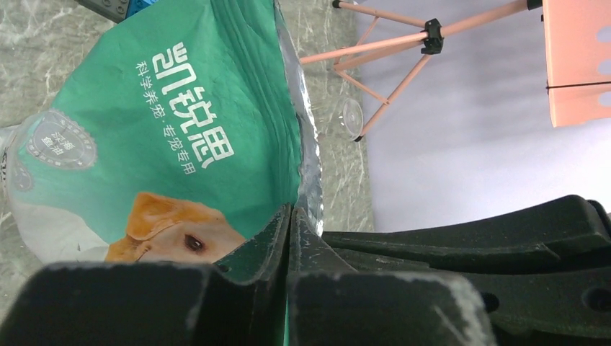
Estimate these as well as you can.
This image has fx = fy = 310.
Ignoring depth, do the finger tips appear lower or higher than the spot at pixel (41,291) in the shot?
The finger tips are higher in the shot.

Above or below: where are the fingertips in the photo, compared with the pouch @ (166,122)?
In the photo, the fingertips are below the pouch @ (166,122).

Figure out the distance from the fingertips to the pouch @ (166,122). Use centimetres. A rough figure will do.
I estimate 8 cm.

